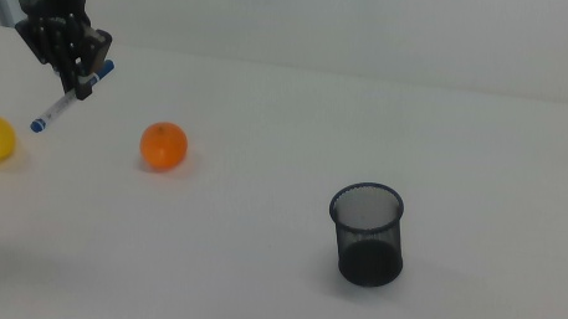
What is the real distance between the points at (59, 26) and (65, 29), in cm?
0.8
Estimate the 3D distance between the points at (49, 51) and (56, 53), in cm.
1.0
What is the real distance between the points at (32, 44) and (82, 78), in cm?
7.5
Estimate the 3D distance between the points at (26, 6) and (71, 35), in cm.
6.0
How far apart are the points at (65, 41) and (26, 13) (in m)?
0.054
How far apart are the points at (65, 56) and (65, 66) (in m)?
0.040
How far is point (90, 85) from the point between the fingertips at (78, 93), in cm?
2.8
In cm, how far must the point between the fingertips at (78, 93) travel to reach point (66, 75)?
3.0
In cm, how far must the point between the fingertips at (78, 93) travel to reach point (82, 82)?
3.3
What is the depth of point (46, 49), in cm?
90.3
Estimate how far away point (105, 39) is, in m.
0.870
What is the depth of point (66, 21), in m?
0.866
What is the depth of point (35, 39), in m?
0.920
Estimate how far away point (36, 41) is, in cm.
92.1
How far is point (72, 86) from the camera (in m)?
0.948
